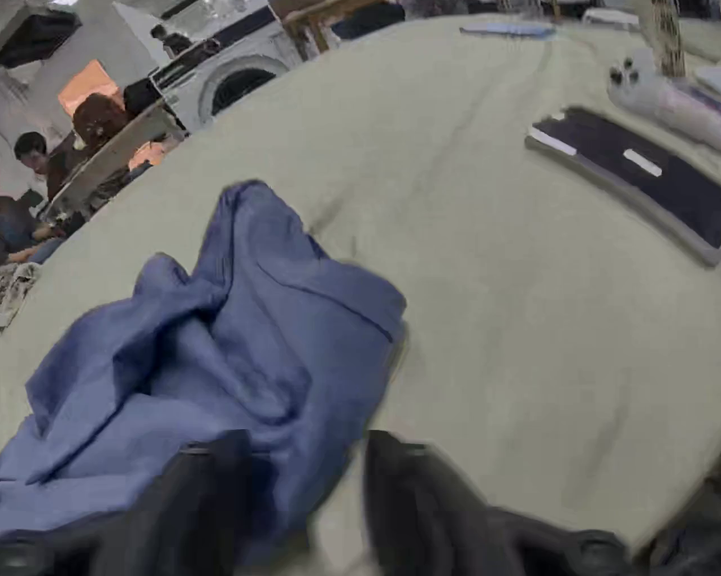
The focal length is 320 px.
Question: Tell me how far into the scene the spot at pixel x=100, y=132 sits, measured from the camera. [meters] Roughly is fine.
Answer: Relative to the camera, the spot at pixel x=100, y=132 sits at a depth of 1.00 m.

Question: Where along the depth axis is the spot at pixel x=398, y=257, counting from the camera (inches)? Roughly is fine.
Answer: The spot at pixel x=398, y=257 has a depth from the camera of 7 in.

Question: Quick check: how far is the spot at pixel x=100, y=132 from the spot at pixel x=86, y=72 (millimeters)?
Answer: Taking depth into account, the spot at pixel x=100, y=132 and the spot at pixel x=86, y=72 are 5301 mm apart.

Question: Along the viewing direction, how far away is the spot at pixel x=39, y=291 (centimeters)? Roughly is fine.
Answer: The camera sees the spot at pixel x=39, y=291 at a depth of 55 cm.

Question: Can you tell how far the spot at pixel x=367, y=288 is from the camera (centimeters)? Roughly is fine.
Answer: In this image, the depth of the spot at pixel x=367, y=288 is roughly 13 cm.

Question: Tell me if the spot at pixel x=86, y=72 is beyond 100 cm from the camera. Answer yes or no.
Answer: Yes.

